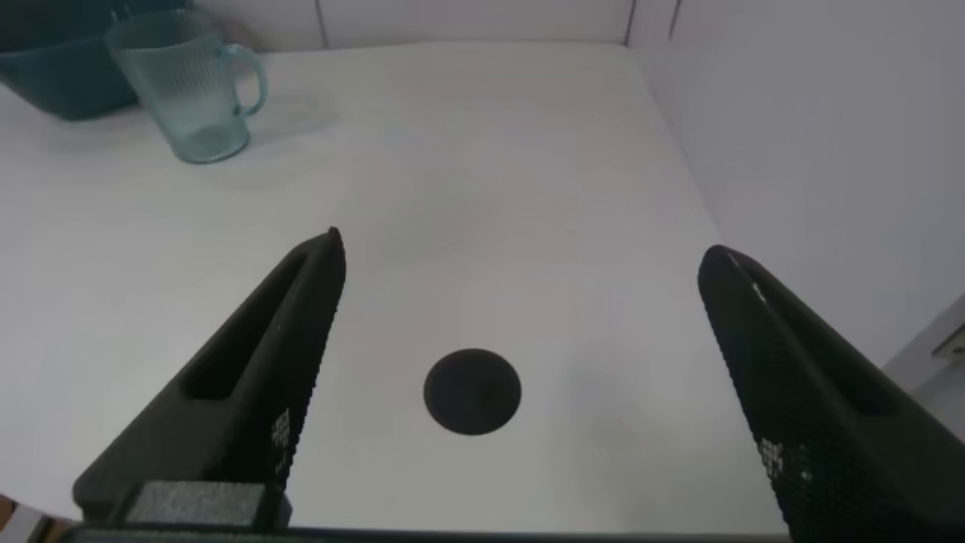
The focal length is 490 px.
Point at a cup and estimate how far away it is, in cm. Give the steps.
Position in the image: (192, 95)
Endpoints: (146, 108), (242, 45)
Size in the image = √((242 - 146)² + (108 - 45)²) = 115 px
Actual size ≈ 9.8 cm
Distance = focal length × actual size / size in the image = 490 × 9.8 / 115 = 41.8 cm
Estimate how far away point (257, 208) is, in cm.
41.5
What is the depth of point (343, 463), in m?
0.266
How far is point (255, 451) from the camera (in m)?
0.077
